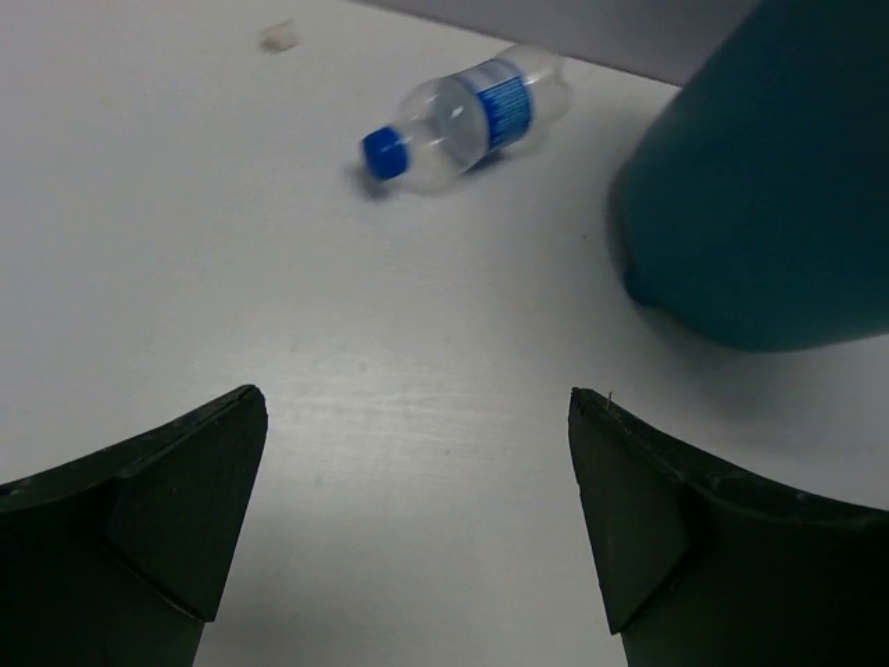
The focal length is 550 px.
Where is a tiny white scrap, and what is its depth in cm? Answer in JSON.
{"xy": [281, 36], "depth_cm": 38.4}
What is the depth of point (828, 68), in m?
0.237
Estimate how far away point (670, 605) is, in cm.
8.5
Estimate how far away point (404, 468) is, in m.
0.327
